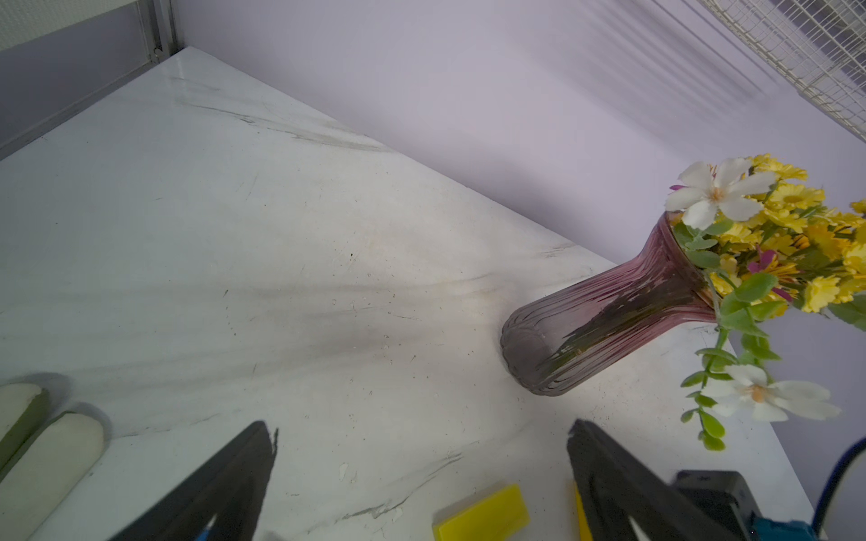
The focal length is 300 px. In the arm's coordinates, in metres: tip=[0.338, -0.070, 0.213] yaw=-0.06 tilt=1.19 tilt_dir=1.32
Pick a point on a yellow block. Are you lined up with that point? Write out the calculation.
Yellow block: at (491, 521)
Spot straight below the gripper: (318, 492)
Gap right in the image: about 0.157 m
Gap up in the image: about -0.017 m
Image right, in the arm's axes = (cos(yaw), sin(yaw)) = (cos(-0.06), sin(-0.06)) = (0.998, -0.060)
Image up, in the arm's axes = (-sin(yaw), cos(yaw)) = (0.060, 0.998)
Move = gap right * image right + gap up * image up = 0.157 * (0.998, -0.060) + (-0.017) * (0.060, 0.998) = (0.156, -0.026) m
Target = tip + move = (0.338, -0.070) + (0.156, -0.026) = (0.494, -0.096) m
Distance to move = sqrt(0.156^2 + (-0.026)^2) = 0.158 m
Lined up (within 0.02 m)? 0.158 >= 0.02, so no
